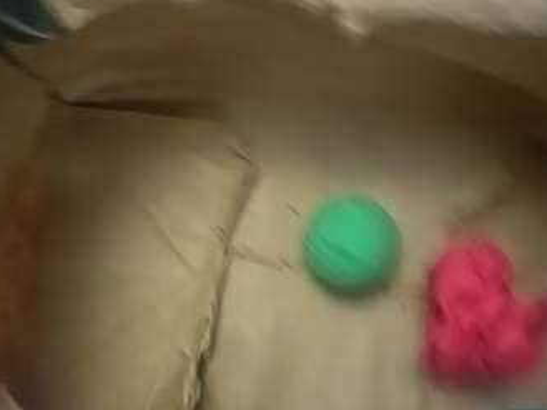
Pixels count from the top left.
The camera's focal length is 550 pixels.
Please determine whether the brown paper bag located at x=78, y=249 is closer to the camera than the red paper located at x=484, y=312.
No
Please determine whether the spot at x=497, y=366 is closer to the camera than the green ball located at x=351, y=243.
Yes
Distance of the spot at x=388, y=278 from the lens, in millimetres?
I'd estimate 257 millimetres.
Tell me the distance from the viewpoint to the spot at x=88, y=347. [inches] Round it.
I'd estimate 10 inches.
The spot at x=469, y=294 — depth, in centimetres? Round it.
The camera is 21 centimetres from the spot at x=469, y=294.
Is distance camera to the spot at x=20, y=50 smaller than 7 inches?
No
